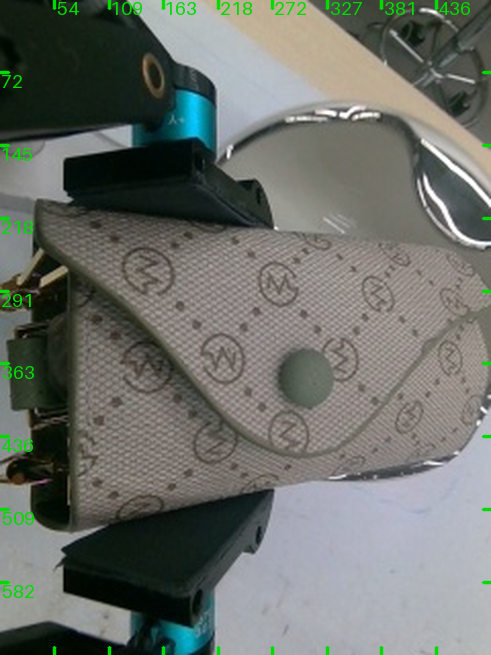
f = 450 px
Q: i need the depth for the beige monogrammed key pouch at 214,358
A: The beige monogrammed key pouch at 214,358 lies at roughly 6.7 centimeters from the camera.
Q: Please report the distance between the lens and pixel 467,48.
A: Pixel 467,48 sits 97.9 centimeters from the camera.
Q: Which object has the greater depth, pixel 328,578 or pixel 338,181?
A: Of pixel 328,578 and pixel 338,181, the one farther from the camera is pixel 328,578.
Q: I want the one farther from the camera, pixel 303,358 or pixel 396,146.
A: Of pixel 303,358 and pixel 396,146, the one farther from the camera is pixel 396,146.
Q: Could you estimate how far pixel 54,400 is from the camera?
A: Pixel 54,400 sits 7.0 centimeters from the camera.
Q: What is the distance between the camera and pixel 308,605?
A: The scene depth at pixel 308,605 is 21.9 centimeters.
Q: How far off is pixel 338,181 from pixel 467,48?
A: The direct distance between pixel 467,48 and pixel 338,181 works out to 109.7 centimeters.
